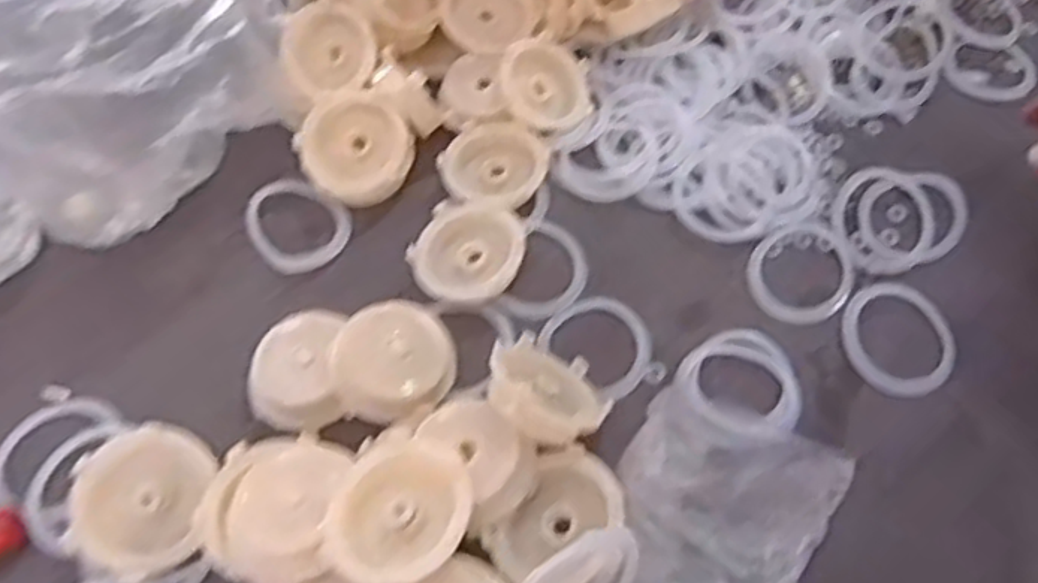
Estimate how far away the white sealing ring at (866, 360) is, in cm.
41.2
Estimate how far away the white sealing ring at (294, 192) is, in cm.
44.5
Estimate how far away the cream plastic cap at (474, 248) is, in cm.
42.8
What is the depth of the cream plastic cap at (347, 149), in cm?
45.4
